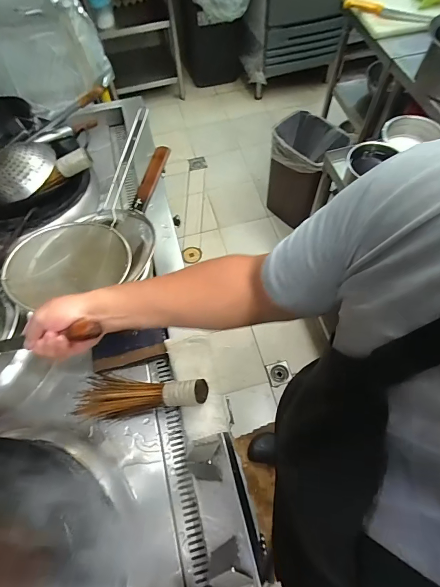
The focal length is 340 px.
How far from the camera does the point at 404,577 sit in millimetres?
269

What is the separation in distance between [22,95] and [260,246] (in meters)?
1.216

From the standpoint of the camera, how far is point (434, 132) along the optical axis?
1.012m

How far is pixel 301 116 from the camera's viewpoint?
5.103ft

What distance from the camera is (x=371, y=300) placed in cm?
27.0

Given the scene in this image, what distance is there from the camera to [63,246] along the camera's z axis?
2.369 ft

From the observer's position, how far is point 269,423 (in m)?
1.383

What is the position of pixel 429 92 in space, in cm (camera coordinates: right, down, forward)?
(74.9, -72.1, 121.5)

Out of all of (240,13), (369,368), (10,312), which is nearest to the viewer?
(369,368)

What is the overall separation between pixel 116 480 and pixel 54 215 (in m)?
0.693

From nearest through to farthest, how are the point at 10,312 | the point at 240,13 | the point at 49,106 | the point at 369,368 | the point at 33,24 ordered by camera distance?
the point at 369,368
the point at 10,312
the point at 33,24
the point at 49,106
the point at 240,13

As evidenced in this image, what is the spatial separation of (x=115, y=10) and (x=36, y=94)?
142.4 cm

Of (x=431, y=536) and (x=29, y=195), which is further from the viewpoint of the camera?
(x=29, y=195)

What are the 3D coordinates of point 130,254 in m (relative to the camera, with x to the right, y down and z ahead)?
(-0.188, -0.081, 0.716)

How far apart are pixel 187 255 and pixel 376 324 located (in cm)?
159.0

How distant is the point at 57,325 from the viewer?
0.477m

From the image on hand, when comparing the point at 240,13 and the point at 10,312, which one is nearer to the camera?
the point at 10,312

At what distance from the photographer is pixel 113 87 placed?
81.36 inches

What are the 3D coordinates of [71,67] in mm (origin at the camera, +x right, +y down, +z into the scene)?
(-489, -744, 1118)

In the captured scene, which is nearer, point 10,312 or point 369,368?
point 369,368

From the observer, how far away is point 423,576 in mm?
265

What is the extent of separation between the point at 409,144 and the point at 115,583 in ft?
4.318

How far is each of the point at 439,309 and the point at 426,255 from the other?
37mm
